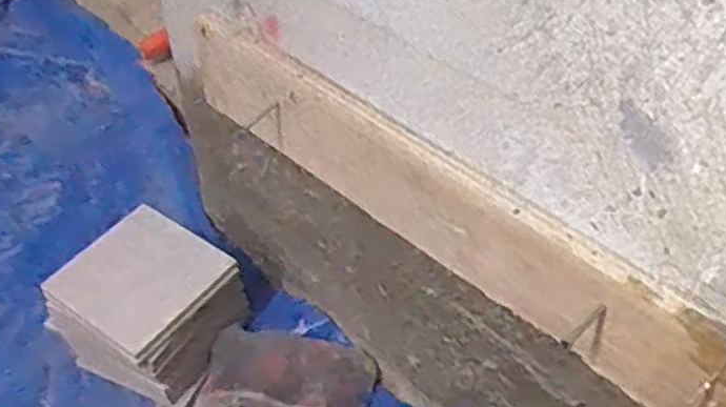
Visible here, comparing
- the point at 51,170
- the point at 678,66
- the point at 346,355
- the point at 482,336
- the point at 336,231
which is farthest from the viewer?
the point at 51,170

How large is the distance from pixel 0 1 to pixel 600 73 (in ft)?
3.301

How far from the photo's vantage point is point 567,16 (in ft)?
1.399

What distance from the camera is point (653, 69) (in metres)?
0.404

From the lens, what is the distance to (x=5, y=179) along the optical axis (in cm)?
101.1

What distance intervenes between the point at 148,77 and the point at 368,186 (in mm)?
598

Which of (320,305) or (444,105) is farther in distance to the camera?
(320,305)

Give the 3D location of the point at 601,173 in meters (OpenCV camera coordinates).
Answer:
(0.148, -0.019, 0.468)

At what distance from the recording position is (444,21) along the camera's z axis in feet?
1.624

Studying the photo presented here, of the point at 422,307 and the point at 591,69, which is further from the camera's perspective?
the point at 422,307

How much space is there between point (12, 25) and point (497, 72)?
0.924m

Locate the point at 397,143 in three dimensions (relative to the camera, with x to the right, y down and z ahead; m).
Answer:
(0.026, -0.046, 0.584)

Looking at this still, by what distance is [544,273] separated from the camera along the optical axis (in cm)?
52.5

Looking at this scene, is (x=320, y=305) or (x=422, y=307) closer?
(x=422, y=307)

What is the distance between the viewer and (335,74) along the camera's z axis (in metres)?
0.595

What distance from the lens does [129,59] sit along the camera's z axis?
3.690 ft

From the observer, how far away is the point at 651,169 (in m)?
0.439

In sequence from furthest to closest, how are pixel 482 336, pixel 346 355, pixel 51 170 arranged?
pixel 51 170 → pixel 346 355 → pixel 482 336

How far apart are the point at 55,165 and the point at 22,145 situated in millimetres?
65

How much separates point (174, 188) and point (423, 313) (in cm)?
40.1

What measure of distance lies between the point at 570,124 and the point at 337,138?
22.0 cm

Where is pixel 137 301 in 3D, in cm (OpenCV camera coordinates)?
(-22.4, 9.7, 75.3)

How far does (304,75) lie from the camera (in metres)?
0.621
